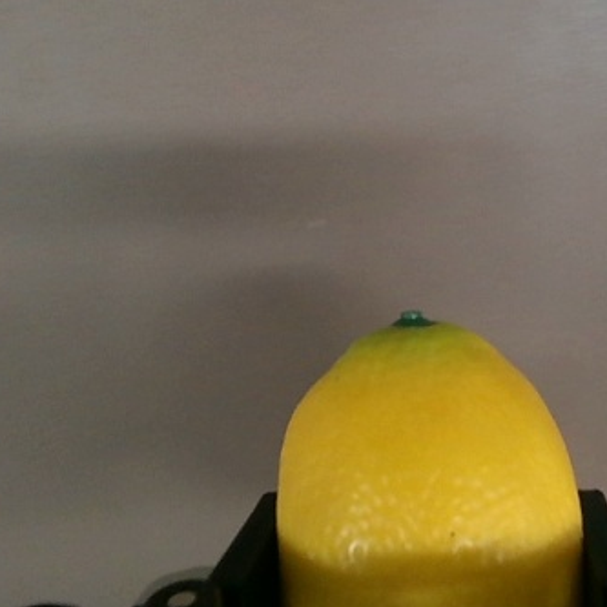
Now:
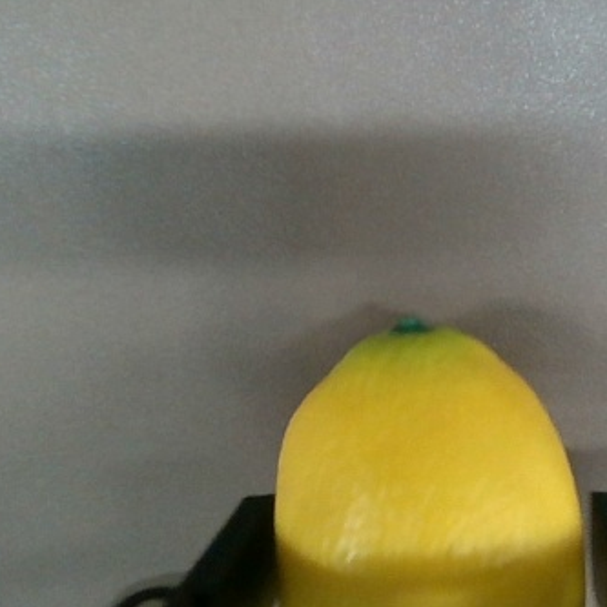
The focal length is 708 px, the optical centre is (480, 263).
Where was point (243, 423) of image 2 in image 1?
[509, 290]
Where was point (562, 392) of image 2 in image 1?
out of view
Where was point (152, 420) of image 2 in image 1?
[450, 288]
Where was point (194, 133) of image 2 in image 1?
[494, 102]
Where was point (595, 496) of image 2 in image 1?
on the gripper
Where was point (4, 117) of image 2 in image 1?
[375, 90]
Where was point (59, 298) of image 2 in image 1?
[398, 207]
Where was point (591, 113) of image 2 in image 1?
out of view
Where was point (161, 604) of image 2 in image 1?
on the gripper
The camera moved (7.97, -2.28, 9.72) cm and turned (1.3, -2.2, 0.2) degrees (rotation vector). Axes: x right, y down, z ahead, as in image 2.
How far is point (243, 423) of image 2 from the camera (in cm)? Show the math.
Match in image 1: (509, 290)
Lens distortion: small
Without the rotation = (509, 290) rotated by (-1.3, 2.2, -0.2) degrees = (536, 306)
Disparity in x = 536 − 243 = 293 px
Pixels from centre = 536 − 480 = 56 px
Depth = (focal length × move right − pixels from centre × move ahead) ÷ disparity = (708 × 7.97 − 56 × 9.72) ÷ 293 = (5642.76 − 544.32) ÷ 293 = 5098.44 ÷ 293 = 17.4 cm
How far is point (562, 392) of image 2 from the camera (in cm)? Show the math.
Match in image 1: out of view, so can't triangulate
Depth by eye ≈ 17.1 cm
